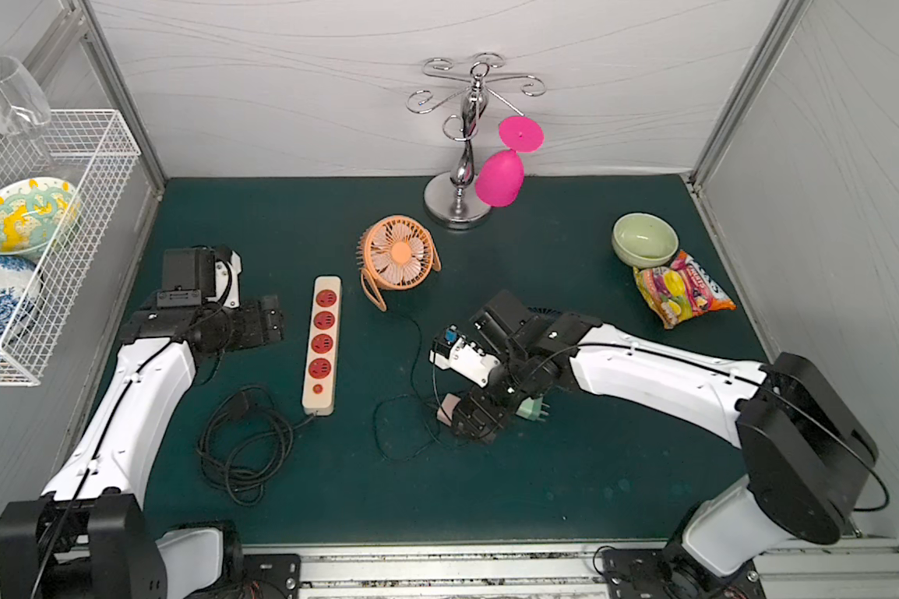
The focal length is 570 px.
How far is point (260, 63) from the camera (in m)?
1.059
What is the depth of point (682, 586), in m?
0.667
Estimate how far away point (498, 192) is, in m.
1.038
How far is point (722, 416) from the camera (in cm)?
48.5
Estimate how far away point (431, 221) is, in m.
1.174
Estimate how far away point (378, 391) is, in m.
0.930
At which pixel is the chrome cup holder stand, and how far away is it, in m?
(454, 200), 1.189 m
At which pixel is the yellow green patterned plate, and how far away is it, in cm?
(28, 214), 72.3 cm
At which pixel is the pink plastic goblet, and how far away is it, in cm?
(499, 182), 101.7 cm
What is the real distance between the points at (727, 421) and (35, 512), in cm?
54.2
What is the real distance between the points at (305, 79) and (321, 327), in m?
0.468
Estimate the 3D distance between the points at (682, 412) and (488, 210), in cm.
68.0
